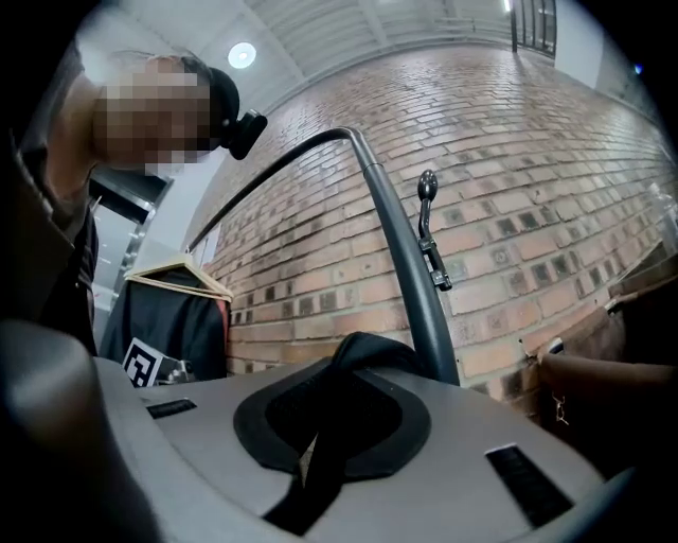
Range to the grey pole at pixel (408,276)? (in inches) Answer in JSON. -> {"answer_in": 4.5}
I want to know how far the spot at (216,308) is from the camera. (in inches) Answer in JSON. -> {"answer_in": 21.4}
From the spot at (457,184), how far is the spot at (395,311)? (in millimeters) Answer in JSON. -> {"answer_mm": 374}
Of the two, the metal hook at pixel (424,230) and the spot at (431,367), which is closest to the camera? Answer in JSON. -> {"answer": "spot at (431,367)"}
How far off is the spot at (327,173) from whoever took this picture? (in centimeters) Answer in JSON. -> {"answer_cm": 58.5}
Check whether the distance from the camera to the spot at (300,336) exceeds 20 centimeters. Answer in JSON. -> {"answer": true}
